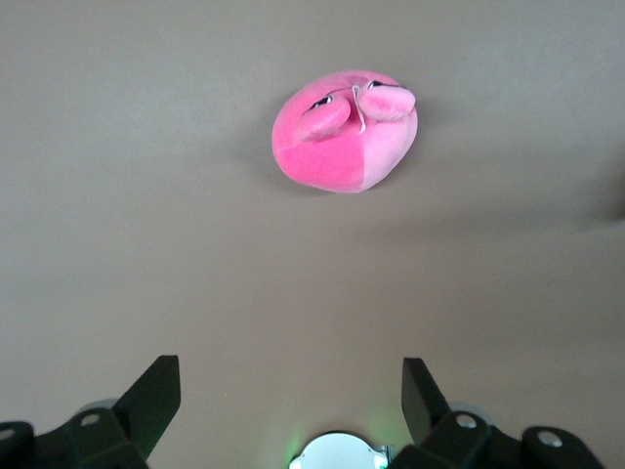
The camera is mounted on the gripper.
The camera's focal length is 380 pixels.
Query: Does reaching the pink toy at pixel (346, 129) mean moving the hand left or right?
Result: right
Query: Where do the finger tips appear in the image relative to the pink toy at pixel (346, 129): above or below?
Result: below
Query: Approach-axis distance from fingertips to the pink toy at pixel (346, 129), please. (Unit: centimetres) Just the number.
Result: 24.0
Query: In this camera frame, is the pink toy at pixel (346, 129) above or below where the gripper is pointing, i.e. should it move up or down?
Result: up
